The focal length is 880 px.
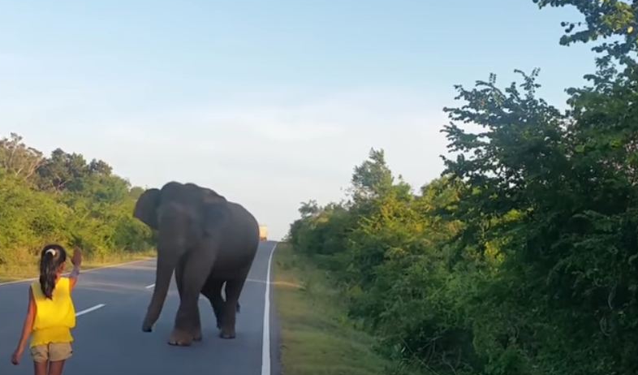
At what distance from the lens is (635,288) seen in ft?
26.8

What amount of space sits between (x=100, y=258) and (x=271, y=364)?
1478 inches

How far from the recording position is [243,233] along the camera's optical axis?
17088 millimetres

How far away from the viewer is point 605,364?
9472 millimetres

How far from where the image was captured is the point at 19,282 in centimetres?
2636

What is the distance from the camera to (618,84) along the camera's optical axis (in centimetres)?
954

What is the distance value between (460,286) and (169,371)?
741cm

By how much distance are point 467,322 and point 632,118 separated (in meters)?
8.18

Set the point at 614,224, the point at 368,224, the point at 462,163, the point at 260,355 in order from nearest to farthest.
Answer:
the point at 614,224, the point at 462,163, the point at 260,355, the point at 368,224

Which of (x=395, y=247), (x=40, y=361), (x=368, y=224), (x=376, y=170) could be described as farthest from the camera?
(x=376, y=170)

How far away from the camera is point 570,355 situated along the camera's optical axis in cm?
1021

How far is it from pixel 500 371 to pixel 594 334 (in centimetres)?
184

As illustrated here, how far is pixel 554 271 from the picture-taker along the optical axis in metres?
9.43

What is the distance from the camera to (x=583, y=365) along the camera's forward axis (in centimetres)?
992

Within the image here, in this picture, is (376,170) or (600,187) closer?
(600,187)

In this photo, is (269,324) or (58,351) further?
(269,324)

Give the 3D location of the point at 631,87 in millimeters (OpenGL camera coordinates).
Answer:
(3240, 1038, -9085)

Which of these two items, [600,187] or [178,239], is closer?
[600,187]

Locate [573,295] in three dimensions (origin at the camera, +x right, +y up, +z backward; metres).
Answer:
(2.81, -1.20, -9.67)

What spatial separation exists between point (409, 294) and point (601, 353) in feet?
39.0

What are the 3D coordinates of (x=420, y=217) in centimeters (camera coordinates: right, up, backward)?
(382, -114, -3287)

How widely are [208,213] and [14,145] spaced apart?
62.3m

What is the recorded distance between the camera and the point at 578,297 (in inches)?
390
